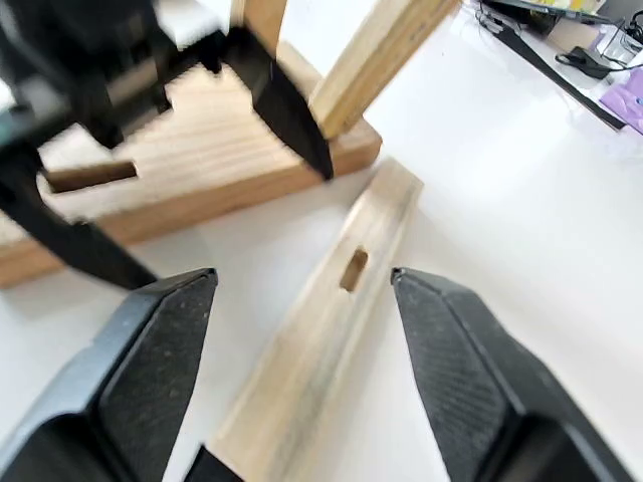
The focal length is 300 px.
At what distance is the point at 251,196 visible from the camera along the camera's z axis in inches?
6.73

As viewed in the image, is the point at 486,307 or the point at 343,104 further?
the point at 343,104

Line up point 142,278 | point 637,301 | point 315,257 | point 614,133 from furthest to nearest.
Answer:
point 614,133
point 637,301
point 315,257
point 142,278

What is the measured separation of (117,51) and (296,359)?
12.7cm

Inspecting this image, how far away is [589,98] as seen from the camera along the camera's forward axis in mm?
505

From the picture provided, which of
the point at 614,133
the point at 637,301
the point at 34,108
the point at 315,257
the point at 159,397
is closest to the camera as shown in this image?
the point at 159,397

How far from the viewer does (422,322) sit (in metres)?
0.08

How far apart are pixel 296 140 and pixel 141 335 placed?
10.9 cm

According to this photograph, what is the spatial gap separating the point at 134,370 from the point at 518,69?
62.6 cm

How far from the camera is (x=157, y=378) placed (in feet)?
0.21

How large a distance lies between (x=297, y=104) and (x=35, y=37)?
0.289 feet

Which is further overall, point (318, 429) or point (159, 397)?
point (318, 429)

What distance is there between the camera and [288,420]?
116mm

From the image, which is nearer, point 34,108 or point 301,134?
point 34,108

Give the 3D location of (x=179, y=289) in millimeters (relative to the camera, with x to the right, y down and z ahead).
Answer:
(-34, 8, 77)

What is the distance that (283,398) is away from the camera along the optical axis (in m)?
0.12

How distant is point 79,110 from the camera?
0.319 feet

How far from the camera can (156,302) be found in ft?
0.22

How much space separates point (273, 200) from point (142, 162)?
71mm

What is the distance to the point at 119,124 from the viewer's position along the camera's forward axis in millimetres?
113

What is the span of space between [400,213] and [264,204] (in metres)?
0.09

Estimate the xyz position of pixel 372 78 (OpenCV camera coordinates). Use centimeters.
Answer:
(3.0, -9.5, 16.3)

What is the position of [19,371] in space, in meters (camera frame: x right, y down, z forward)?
(-0.108, 0.041, 0.109)
